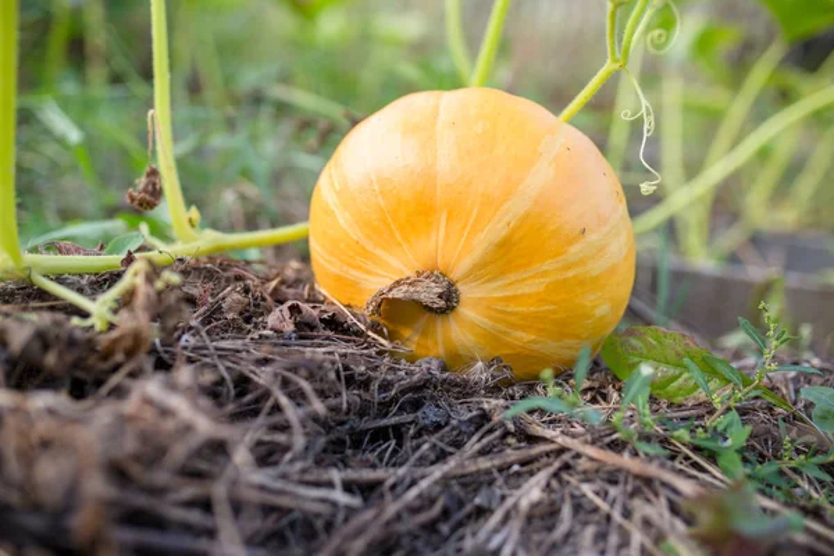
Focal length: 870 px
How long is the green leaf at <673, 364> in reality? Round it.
My estimate is 12 cm.

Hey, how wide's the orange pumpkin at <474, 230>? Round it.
Maybe 20 cm.

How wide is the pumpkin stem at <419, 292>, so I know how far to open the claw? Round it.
About 2 cm, judging by the image.

